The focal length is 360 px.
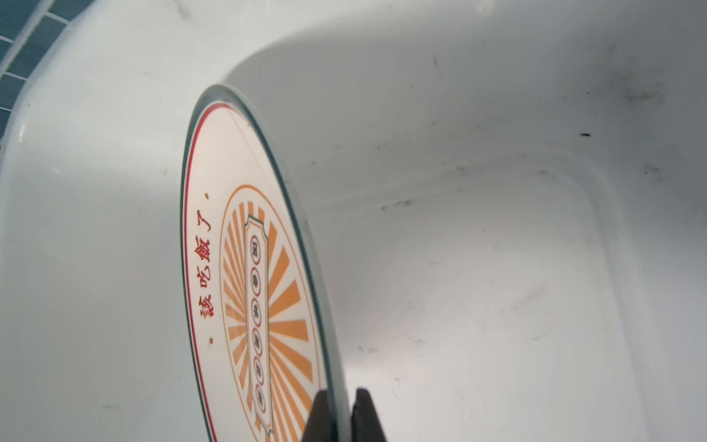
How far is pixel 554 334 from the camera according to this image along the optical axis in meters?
0.155

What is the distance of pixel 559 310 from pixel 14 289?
25.2 cm

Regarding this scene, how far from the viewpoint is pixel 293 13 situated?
0.124 meters

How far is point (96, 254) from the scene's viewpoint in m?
0.201

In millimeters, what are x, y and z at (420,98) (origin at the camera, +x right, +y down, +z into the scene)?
(32, -55, 172)

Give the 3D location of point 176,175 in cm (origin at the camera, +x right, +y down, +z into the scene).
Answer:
(-11.7, -2.8, 23.1)

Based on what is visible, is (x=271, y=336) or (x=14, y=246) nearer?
(x=271, y=336)

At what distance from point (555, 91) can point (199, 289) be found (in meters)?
0.193

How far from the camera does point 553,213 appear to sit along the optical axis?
0.159 m

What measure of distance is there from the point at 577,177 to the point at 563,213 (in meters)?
0.015

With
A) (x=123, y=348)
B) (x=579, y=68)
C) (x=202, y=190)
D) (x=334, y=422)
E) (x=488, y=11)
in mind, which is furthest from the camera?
(x=123, y=348)

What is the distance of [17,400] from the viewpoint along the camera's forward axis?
0.167m

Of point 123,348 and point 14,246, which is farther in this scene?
point 123,348

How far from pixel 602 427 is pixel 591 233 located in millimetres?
69

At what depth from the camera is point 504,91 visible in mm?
163

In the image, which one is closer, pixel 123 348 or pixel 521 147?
pixel 521 147

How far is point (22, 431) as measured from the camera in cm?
16.7

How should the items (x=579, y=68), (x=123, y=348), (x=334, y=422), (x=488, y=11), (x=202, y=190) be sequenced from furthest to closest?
1. (x=123, y=348)
2. (x=202, y=190)
3. (x=579, y=68)
4. (x=488, y=11)
5. (x=334, y=422)

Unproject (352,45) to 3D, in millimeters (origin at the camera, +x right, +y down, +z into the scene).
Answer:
(0, -66, 140)

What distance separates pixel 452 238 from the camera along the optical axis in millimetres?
180

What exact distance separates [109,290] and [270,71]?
6.00 inches

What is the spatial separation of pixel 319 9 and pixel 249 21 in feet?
0.086

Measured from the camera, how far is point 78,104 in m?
0.163
